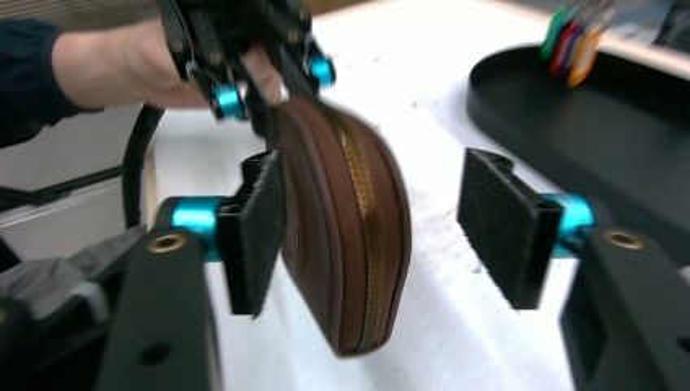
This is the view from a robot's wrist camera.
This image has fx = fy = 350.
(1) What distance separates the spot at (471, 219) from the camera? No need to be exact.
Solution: About 12 cm.
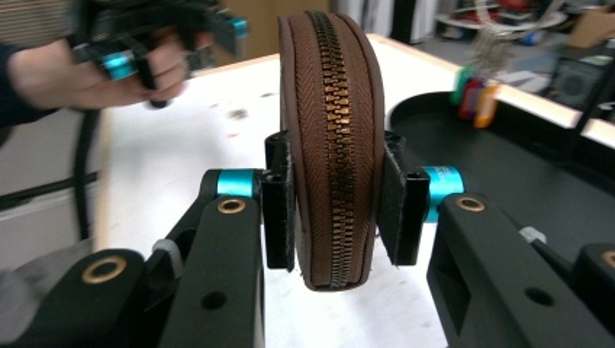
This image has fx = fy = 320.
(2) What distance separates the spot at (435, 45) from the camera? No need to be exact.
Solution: About 255 cm.
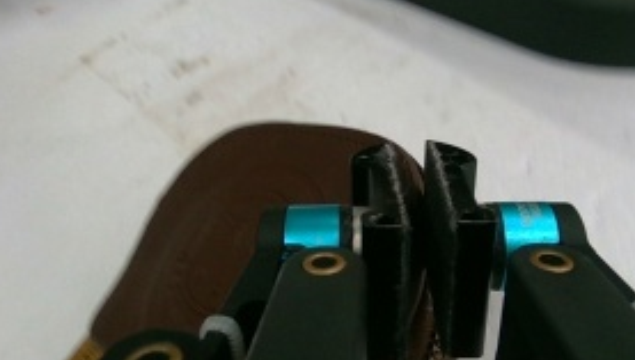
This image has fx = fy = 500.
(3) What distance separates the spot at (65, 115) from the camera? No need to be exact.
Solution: About 28 cm.
